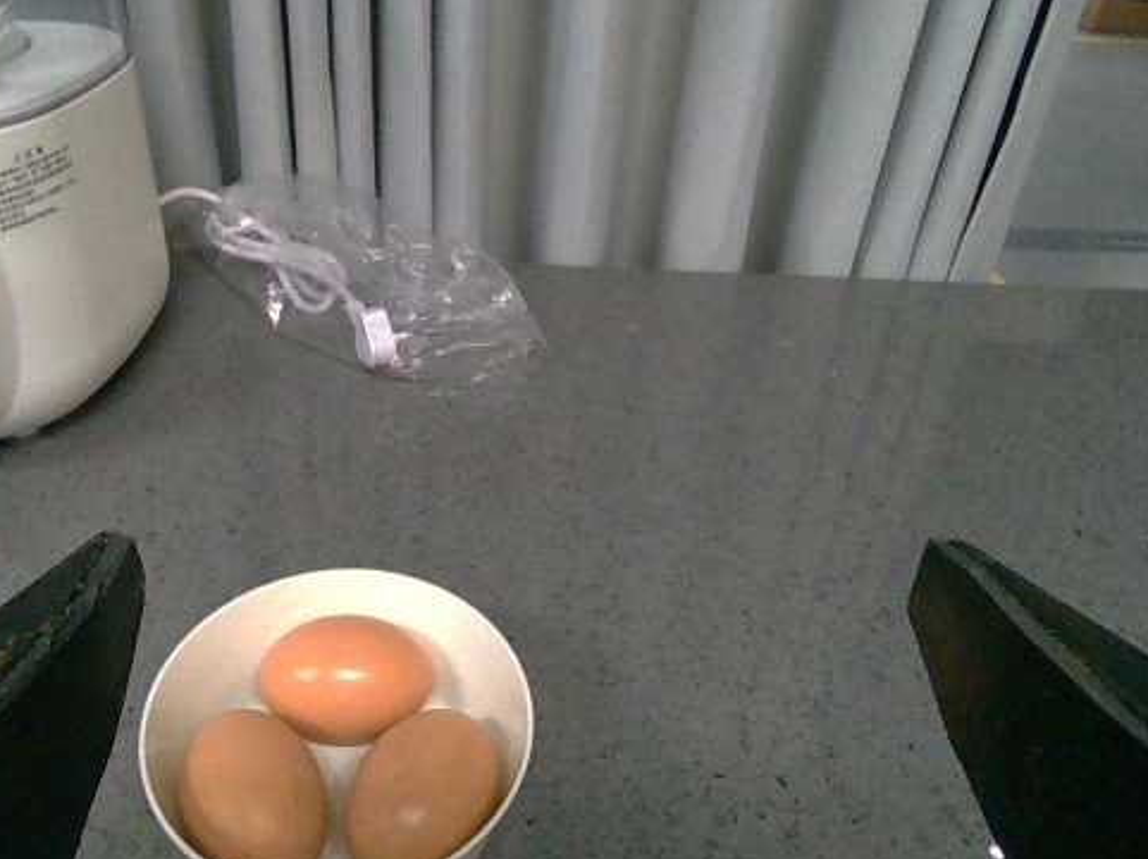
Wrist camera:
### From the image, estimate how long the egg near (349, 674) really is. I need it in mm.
About 58 millimetres.

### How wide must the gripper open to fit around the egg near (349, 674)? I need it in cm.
About 4.1 centimetres.

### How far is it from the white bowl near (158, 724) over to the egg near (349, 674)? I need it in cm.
About 6.0 centimetres.

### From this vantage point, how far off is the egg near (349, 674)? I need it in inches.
About 12.0 inches.

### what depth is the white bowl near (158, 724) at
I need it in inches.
About 11.3 inches.

